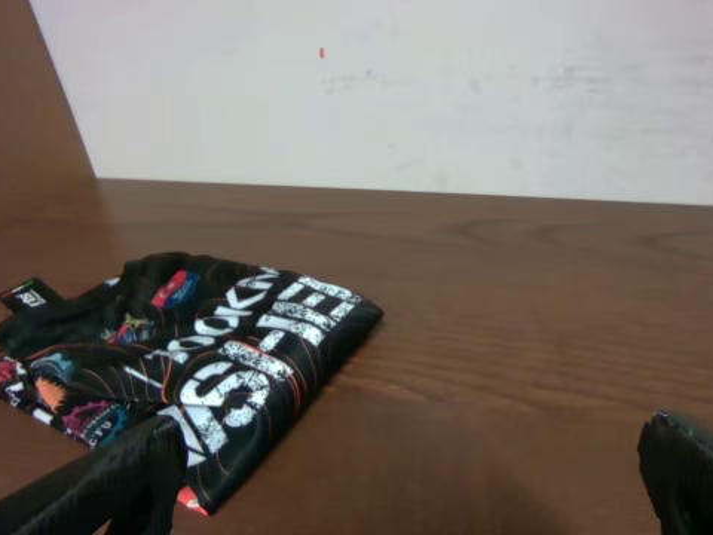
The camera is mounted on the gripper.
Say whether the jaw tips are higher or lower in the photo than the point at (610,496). Higher
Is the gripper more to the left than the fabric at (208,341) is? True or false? False
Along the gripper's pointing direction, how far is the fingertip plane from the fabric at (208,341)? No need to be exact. Roughly 20 centimeters
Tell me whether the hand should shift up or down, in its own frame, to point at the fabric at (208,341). Down
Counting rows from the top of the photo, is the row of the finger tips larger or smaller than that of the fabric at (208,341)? Larger
